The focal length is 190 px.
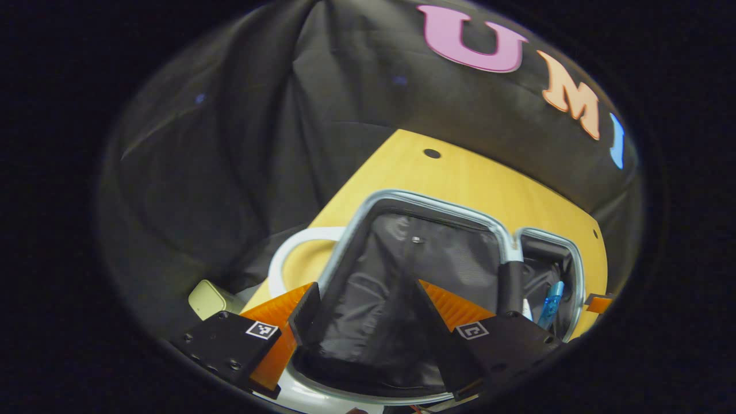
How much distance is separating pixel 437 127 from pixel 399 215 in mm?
438

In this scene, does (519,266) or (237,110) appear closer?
(519,266)

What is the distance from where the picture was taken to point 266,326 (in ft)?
0.20

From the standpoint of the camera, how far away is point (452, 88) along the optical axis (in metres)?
0.38

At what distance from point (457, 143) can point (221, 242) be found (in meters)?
0.97

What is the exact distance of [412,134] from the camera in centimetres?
57.2

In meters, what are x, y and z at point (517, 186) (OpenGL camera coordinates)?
(0.468, 0.088, -0.428)

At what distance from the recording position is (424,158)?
1.540ft

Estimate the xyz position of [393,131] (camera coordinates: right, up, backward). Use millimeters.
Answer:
(89, 314, -581)

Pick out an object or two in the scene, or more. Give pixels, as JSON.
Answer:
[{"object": "blue bottle", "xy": [551, 303]}]

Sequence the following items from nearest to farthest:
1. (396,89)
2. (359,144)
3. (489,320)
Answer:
(489,320) → (396,89) → (359,144)

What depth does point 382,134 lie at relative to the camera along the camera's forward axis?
1.978 ft

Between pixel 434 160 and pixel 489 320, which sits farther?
pixel 434 160

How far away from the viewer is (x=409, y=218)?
0.860 ft

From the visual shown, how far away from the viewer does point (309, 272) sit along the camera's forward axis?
23.3 cm

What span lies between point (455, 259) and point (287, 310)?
0.21 m

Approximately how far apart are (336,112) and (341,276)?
61.5cm

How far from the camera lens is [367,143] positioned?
25.73 inches
